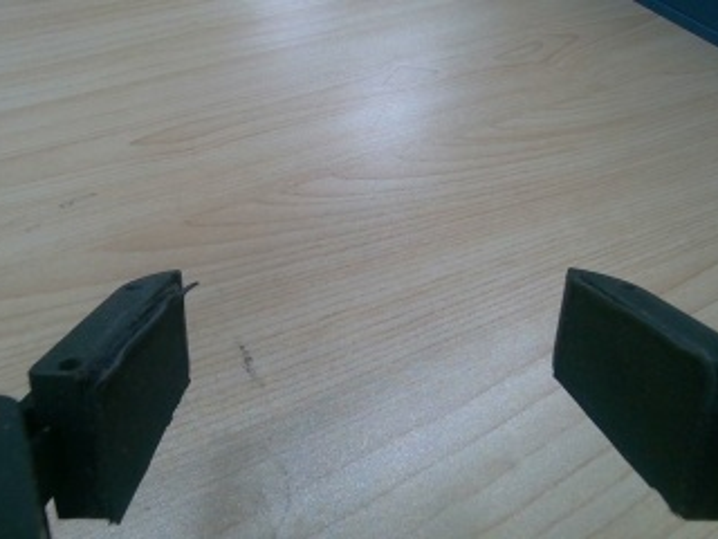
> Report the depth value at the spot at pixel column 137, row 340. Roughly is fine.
Maybe 0.07 meters.
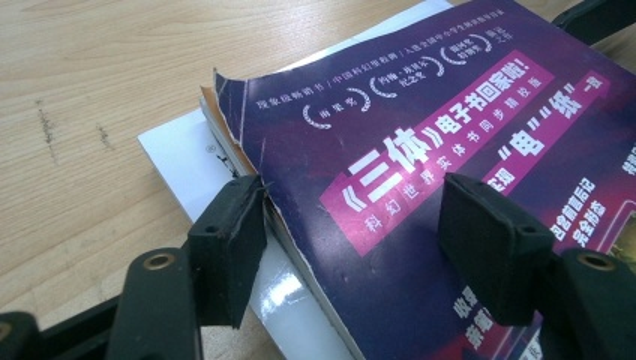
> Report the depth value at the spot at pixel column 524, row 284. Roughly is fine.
Maybe 0.06 meters.
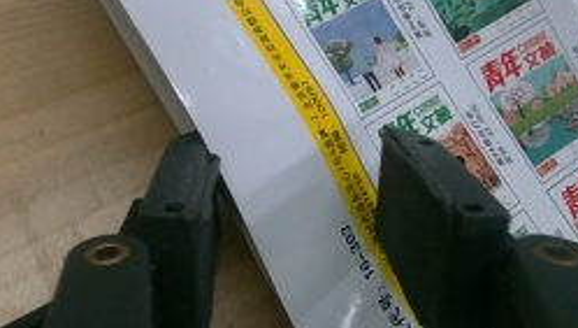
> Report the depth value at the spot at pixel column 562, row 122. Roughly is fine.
Maybe 0.16 meters.
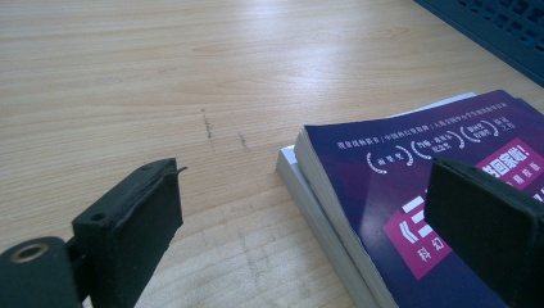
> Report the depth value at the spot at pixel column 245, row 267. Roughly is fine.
Maybe 0.14 meters.
